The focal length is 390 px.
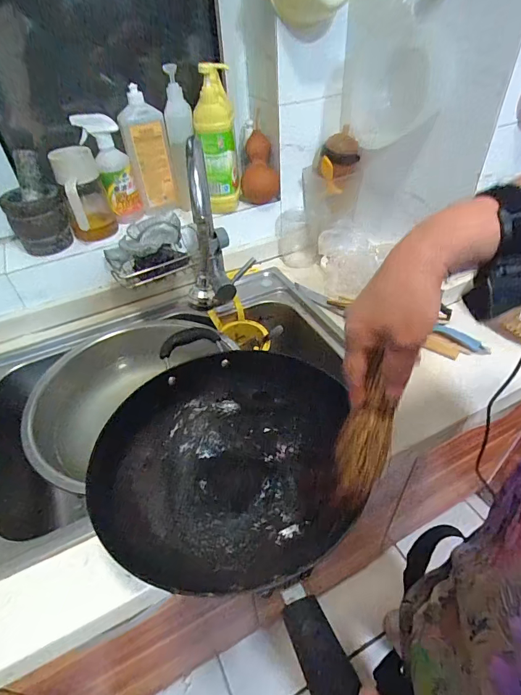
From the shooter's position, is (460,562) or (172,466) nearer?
(460,562)

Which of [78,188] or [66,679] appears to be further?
[78,188]

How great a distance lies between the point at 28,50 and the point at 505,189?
1.830 meters

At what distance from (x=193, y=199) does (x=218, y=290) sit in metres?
0.216

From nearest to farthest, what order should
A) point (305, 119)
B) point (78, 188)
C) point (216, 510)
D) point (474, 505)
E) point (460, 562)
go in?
point (460, 562), point (216, 510), point (78, 188), point (305, 119), point (474, 505)

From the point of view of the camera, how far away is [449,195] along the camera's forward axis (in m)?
0.914

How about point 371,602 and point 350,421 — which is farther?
point 371,602

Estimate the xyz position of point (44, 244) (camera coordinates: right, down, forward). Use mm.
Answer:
(-428, -204, 773)

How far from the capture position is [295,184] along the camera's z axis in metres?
0.923

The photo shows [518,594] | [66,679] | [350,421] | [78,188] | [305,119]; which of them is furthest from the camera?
[305,119]

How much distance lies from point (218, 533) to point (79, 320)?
58.0cm

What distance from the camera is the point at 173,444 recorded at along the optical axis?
1.843 feet

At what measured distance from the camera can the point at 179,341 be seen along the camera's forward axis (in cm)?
62.4

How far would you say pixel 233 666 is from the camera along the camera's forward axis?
102.1 cm

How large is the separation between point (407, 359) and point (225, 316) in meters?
0.592

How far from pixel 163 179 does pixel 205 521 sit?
0.695 m

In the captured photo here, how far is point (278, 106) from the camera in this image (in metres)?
0.816

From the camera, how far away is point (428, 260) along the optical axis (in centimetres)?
28.3

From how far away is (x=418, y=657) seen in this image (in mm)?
254

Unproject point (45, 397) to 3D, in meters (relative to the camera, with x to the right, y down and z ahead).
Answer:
(-0.377, 0.087, 0.683)

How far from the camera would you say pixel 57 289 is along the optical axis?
806mm

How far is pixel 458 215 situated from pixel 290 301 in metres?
0.582

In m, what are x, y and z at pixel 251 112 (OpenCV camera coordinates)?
(-0.020, -0.519, 0.857)
